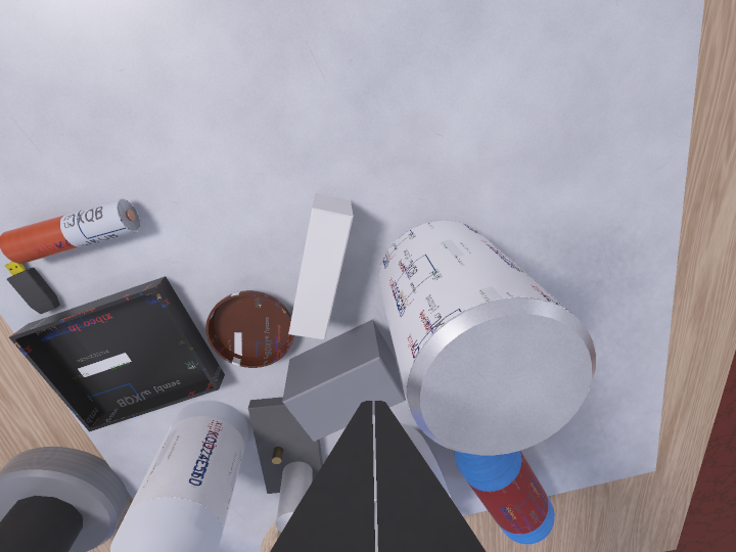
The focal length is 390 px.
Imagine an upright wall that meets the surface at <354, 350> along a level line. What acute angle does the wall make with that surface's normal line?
90°.
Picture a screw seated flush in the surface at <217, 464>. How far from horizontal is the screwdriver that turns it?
0°.
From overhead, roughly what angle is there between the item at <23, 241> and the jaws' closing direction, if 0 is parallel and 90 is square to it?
13°.
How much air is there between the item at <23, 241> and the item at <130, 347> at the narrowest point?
1.2 inches.
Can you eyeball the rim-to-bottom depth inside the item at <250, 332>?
0.3 inches.
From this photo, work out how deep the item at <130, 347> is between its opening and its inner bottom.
0.5 inches.
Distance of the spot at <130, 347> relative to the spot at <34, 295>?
2.3 inches.
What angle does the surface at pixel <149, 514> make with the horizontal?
90°.
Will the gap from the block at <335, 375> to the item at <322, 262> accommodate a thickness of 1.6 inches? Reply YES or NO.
NO.
